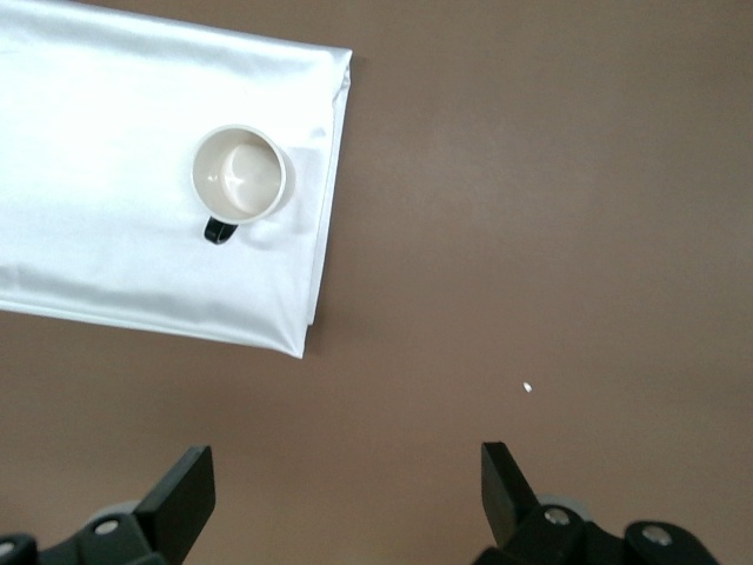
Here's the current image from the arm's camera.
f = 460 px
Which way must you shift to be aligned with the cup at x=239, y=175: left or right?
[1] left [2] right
1
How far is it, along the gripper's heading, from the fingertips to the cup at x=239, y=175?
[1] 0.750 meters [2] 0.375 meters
2
